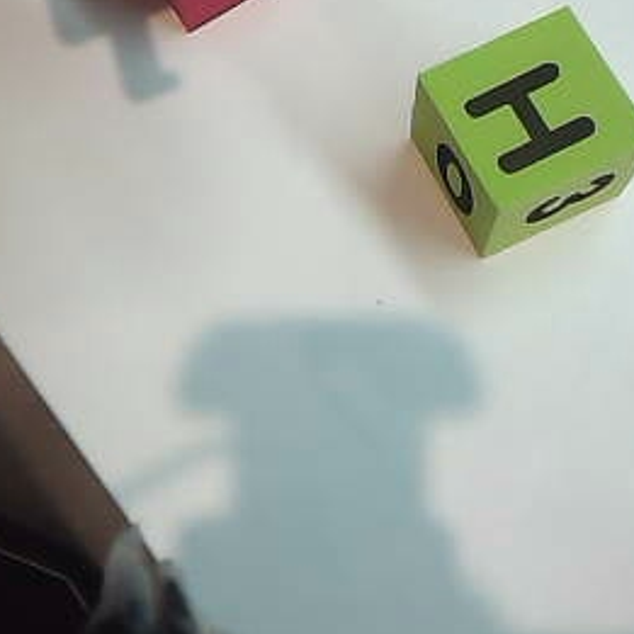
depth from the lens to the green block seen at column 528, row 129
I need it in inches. Approximately 13 inches.
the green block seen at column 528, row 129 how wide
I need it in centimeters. About 6 centimeters, judging by the image.
